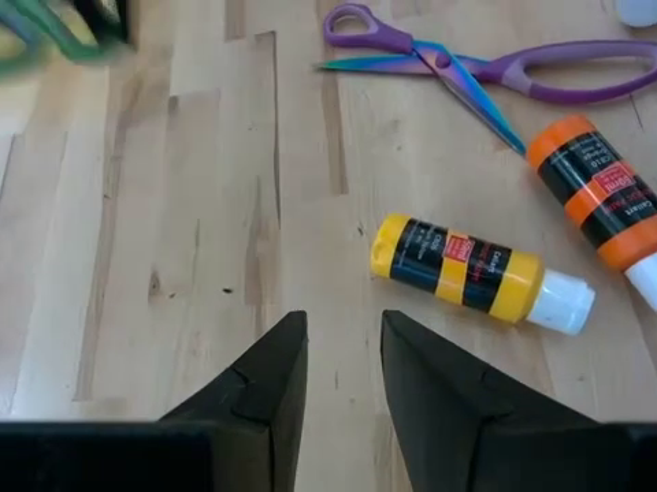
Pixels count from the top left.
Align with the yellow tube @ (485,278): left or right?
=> right
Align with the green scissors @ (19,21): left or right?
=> left
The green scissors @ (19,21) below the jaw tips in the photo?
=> no
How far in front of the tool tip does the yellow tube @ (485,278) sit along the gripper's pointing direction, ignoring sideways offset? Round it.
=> 9 cm
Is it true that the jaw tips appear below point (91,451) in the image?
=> no
